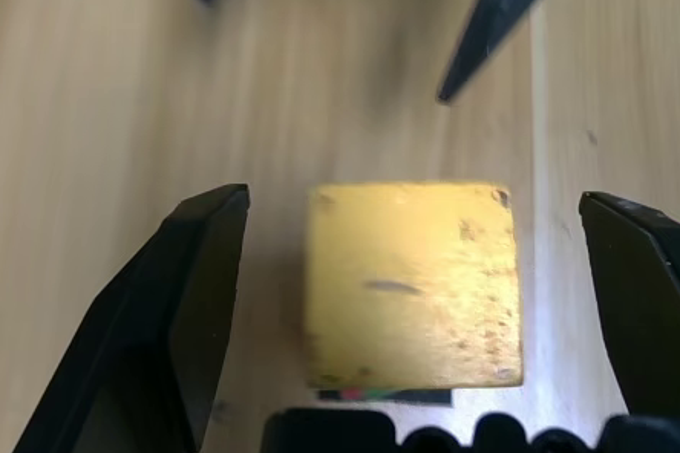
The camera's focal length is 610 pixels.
Operator: how wide would u say the yellow block located at 412,286 is
Measure in cm. No need to be exact. Format: JSON
Robot: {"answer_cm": 4}
Operator: What's the distance from my viewpoint to the yellow block located at 412,286, in cm? No need to be exact. Format: JSON
Robot: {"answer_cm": 11}
